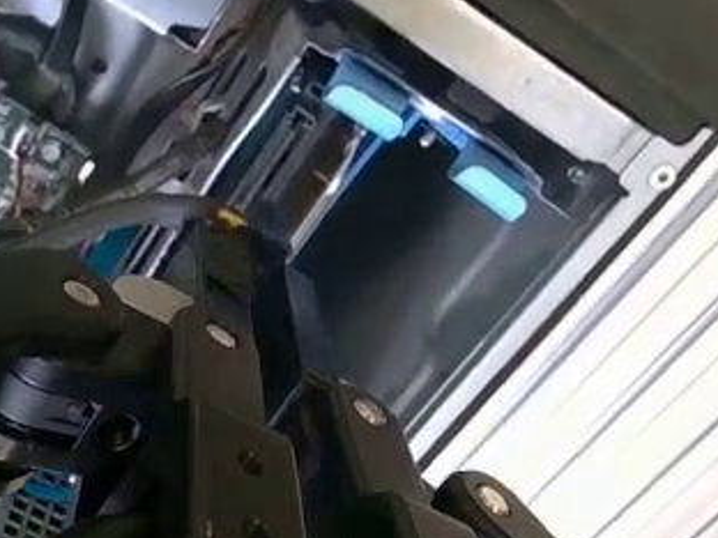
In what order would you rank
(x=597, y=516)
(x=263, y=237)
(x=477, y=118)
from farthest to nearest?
1. (x=597, y=516)
2. (x=477, y=118)
3. (x=263, y=237)

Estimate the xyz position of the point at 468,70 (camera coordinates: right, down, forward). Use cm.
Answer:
(1.9, -3.6, 17.3)

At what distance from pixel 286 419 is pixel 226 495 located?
45 mm

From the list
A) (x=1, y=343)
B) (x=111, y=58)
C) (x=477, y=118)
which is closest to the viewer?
(x=1, y=343)

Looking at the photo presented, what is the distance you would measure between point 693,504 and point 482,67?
33.1 centimetres

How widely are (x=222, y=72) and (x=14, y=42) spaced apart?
10.0 cm

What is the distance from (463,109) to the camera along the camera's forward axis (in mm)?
190

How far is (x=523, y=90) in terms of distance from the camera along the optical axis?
176mm

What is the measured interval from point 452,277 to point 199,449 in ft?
0.533

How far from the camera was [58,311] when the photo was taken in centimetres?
9.9

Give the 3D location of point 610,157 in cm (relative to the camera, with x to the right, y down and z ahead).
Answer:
(4.7, -2.1, 18.4)

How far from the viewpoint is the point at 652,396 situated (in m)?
0.412

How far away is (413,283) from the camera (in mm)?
258

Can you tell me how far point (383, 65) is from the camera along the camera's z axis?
0.610 ft

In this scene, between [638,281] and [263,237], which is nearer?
[263,237]

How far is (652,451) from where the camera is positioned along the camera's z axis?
1.393 feet

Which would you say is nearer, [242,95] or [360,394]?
[360,394]

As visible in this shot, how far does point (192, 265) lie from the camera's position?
0.134 metres

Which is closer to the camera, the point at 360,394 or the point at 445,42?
the point at 360,394

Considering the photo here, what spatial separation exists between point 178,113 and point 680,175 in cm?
11.8

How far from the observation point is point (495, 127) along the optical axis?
193 mm

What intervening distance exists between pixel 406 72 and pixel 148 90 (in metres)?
0.165

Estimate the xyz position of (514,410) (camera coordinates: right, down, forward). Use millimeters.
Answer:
(66, 62, 407)
